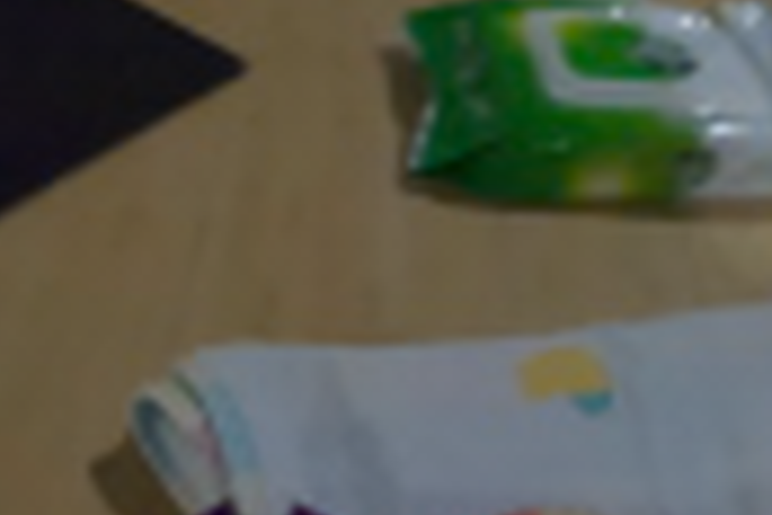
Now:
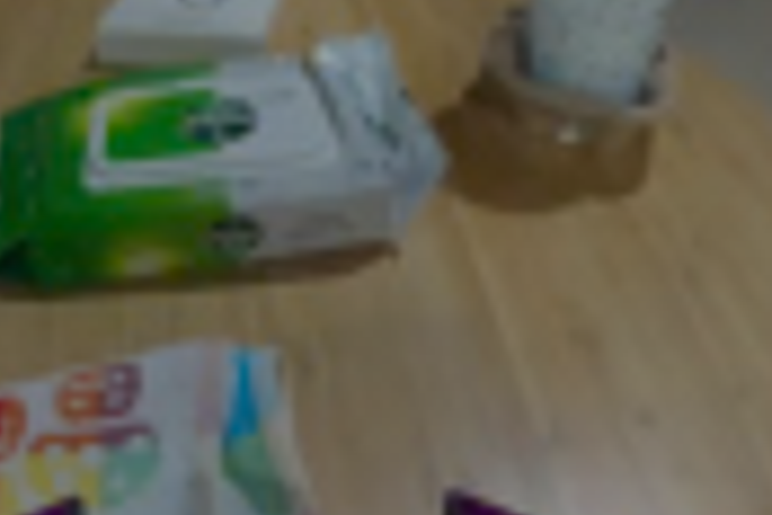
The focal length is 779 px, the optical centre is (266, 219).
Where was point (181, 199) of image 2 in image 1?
[652, 124]
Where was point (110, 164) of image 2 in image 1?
[575, 77]
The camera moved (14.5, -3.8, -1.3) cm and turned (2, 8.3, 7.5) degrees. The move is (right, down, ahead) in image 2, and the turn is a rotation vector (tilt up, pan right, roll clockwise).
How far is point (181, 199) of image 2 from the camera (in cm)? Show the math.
In image 1: (652, 124)
Lens distortion: too large to triangulate
Depth by eye ≈ 32.3 cm
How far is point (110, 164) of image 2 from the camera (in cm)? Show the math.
In image 1: (575, 77)
Lens distortion: too large to triangulate
Depth by eye ≈ 33.9 cm
